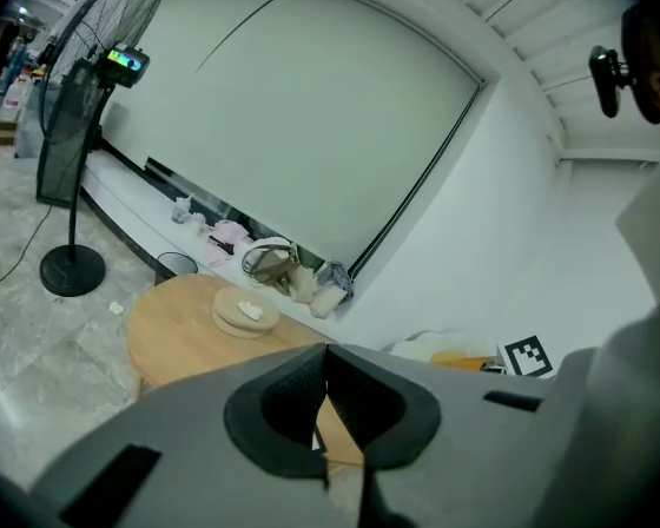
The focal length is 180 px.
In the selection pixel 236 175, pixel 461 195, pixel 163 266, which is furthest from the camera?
pixel 236 175

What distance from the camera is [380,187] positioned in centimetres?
106.4

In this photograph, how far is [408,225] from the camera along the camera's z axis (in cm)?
96.8

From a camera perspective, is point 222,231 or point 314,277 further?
point 314,277

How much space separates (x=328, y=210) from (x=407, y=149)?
0.66m

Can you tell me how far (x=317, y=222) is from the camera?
1117 millimetres

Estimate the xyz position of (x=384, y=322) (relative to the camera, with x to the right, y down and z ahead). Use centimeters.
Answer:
(34.6, 36.8, 107.3)

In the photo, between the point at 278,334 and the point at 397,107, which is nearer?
the point at 278,334

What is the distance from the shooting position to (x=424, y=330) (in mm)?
1127

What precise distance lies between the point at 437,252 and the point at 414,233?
0.661 ft

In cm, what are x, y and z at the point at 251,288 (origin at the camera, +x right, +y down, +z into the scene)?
(-42.9, 13.5, 91.8)

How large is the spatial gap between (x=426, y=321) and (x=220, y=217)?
1534 millimetres

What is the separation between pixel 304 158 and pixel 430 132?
34.03 inches

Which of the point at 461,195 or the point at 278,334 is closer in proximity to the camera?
the point at 278,334

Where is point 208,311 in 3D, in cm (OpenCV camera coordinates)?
(-39.5, 15.8, 49.7)

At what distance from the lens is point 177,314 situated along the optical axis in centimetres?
40.9

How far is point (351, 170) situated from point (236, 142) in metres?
0.73

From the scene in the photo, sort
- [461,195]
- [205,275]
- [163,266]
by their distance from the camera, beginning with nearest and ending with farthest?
[205,275] < [163,266] < [461,195]

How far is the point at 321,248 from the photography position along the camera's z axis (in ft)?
3.92

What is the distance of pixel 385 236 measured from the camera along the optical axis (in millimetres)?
1156

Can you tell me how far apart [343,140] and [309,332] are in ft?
3.50

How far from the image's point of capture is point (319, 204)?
1.07 metres

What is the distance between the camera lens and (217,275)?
2.866 feet
